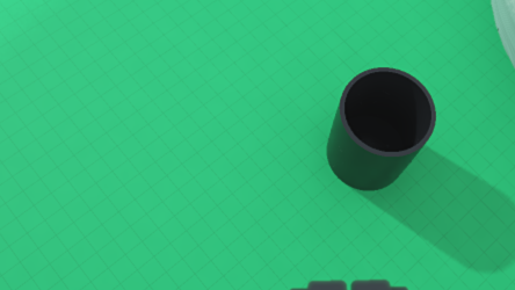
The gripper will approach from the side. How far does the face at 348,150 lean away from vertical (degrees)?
0
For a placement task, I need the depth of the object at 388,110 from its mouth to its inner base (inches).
1.7
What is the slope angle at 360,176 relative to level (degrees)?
89
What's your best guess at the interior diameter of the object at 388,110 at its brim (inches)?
1.4
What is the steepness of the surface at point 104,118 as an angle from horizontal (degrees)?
0
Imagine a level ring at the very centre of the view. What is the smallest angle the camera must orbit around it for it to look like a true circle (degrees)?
21
